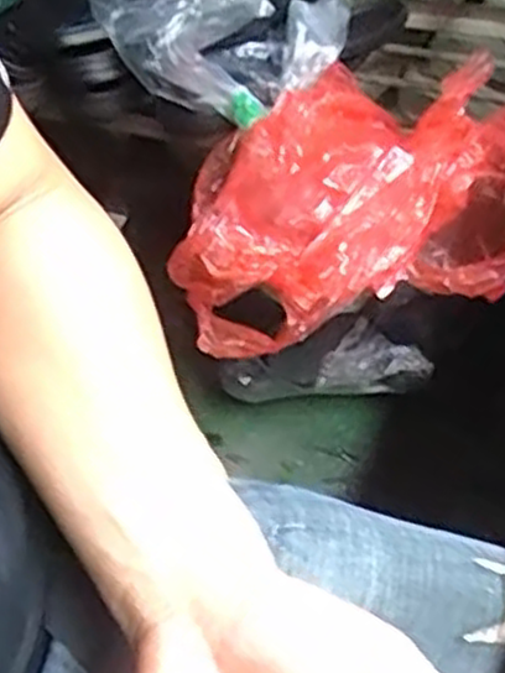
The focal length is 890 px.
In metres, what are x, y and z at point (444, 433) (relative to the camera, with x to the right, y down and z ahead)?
(0.261, 0.132, 1.190)

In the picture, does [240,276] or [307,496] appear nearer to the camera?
[307,496]

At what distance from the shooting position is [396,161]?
84.3 centimetres

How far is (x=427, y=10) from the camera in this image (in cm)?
111.1

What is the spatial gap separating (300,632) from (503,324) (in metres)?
0.807

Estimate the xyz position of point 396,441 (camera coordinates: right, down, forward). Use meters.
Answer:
(0.201, 0.146, 1.231)

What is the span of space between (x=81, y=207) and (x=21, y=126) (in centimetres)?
4.7

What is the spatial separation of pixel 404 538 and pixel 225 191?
426mm

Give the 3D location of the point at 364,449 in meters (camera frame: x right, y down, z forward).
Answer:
(0.160, 0.161, 1.258)

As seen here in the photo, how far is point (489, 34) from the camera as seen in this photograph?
3.548 ft

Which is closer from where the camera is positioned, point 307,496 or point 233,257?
point 307,496

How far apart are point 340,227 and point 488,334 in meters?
0.378

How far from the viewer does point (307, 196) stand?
855 millimetres

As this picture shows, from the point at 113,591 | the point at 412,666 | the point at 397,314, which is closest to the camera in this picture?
the point at 412,666

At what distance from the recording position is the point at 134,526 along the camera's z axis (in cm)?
36.5

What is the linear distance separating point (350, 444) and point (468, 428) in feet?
0.589

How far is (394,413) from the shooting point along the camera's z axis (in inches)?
48.24

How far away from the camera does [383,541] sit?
54.2 cm

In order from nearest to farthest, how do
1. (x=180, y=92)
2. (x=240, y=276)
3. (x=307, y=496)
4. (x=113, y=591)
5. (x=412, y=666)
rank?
(x=412, y=666), (x=113, y=591), (x=307, y=496), (x=240, y=276), (x=180, y=92)

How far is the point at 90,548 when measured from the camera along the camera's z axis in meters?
0.369

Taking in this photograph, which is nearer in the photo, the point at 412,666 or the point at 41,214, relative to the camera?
the point at 412,666

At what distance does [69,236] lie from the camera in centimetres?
44.3

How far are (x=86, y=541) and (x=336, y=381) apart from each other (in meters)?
0.765
